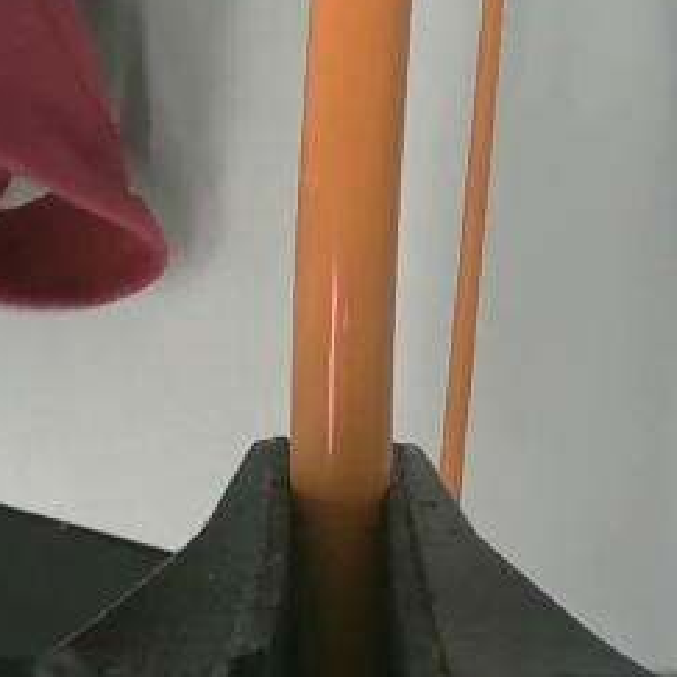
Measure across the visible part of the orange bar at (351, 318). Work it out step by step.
Actual span ≈ 1.0 cm
Edges: (297, 317), (391, 320)
Span in pixels = √((391 − 297)² + (320 − 317)²) = 94 px
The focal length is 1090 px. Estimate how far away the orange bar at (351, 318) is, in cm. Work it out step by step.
Depth = focal length × actual span ÷ span in pixels = 1090 × 1.0 ÷ 94 = 11.6 cm
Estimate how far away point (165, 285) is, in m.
0.42
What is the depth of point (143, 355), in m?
0.43
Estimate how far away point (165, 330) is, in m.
0.42
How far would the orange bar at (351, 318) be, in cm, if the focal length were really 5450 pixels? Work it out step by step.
Depth = focal length × actual span ÷ span in pixels = 5450 × 1.0 ÷ 94 = 58.0 cm
